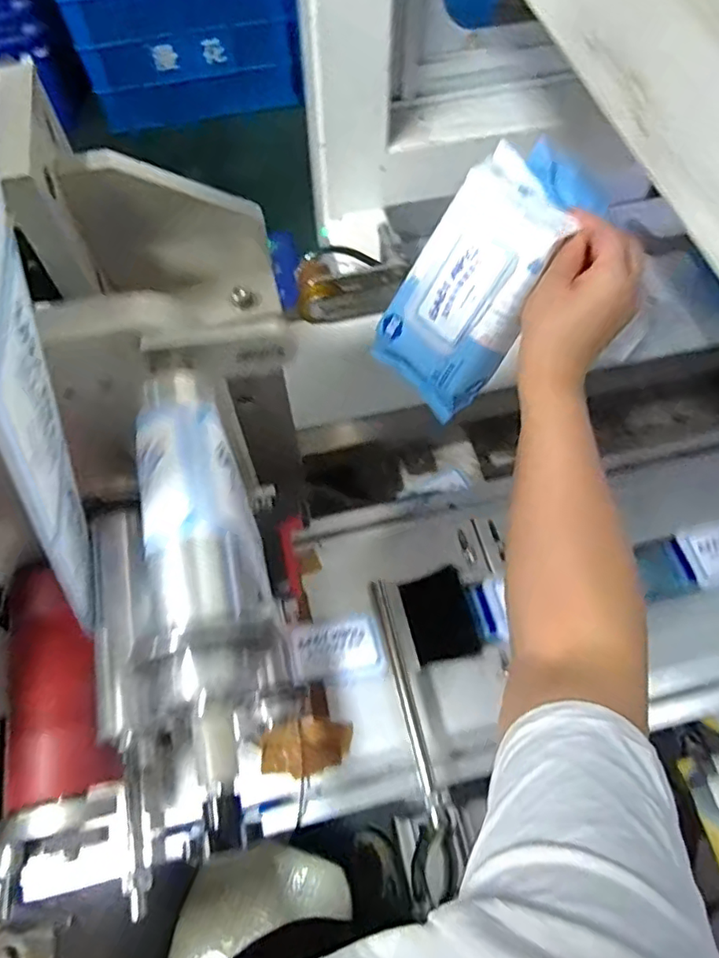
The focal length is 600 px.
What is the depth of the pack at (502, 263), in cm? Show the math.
Opposite edges: (566, 155), (409, 383)
Real span ≈ 21.9 cm
Apparent span = √((566 - 409)² + (383 - 155)²) = 277 px
Depth = focal length × real span / apparent span = 600 × 21.9 / 277 = 47.4 cm
